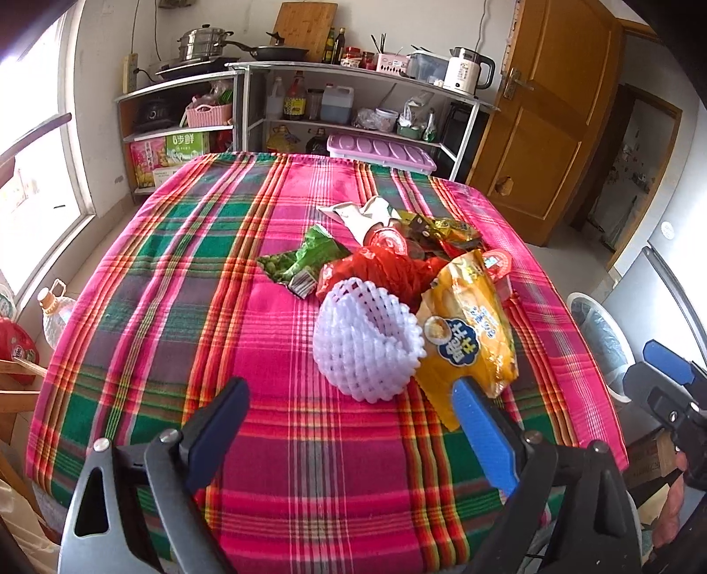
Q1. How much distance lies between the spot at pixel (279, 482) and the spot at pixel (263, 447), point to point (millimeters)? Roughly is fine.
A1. 24 millimetres

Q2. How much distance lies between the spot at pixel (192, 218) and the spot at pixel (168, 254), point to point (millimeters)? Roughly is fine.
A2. 68 millimetres

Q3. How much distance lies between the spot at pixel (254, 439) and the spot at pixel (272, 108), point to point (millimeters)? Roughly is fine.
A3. 1503 millimetres

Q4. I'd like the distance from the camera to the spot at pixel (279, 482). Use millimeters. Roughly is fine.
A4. 128 millimetres

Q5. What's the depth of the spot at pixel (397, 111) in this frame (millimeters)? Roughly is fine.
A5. 1257 millimetres

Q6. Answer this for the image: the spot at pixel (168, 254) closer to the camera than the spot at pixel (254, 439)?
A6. Nope

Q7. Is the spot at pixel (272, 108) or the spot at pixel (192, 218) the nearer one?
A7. The spot at pixel (192, 218)

